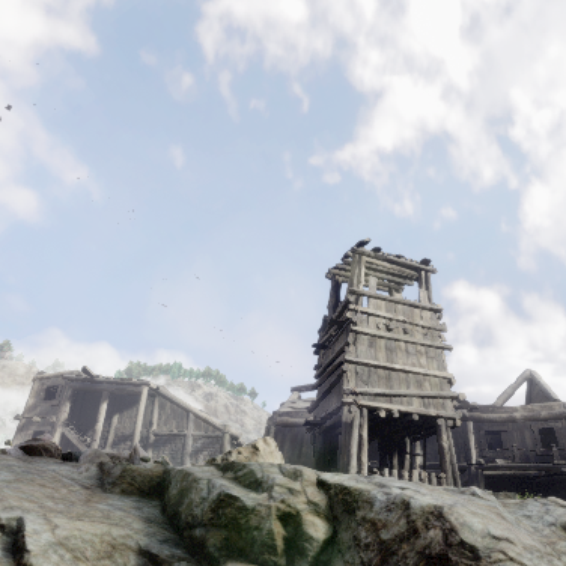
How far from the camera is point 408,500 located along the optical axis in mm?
4345

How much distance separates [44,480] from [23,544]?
1.43m

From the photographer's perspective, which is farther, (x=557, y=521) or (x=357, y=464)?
(x=357, y=464)

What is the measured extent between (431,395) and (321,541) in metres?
10.3

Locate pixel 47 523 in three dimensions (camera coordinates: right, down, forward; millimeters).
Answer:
(-2276, 2417, 4841)

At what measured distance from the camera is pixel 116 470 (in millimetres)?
6190

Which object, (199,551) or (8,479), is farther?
(8,479)

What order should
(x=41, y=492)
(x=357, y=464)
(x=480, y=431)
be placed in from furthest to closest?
1. (x=480, y=431)
2. (x=357, y=464)
3. (x=41, y=492)

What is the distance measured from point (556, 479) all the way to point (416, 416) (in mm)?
9260

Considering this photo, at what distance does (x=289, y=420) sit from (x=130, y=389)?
12.1m

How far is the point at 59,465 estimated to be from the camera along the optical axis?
638 centimetres

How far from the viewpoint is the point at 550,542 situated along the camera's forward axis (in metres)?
5.15

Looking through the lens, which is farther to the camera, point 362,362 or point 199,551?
point 362,362

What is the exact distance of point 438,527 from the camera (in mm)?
4014

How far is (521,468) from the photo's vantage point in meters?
17.4

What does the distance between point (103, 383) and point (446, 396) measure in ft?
80.5

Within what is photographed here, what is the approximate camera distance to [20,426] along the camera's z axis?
30246 mm

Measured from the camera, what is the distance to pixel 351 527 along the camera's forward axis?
4.58 meters

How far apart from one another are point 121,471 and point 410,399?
976 cm

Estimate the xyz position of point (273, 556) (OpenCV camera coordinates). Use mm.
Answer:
(-84, 2717, 4488)

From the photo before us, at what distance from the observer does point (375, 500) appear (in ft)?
15.1

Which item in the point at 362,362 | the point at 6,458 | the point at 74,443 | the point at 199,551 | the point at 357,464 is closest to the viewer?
the point at 199,551

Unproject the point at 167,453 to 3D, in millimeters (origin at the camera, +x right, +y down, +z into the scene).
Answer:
(-7163, 11283, 30975)
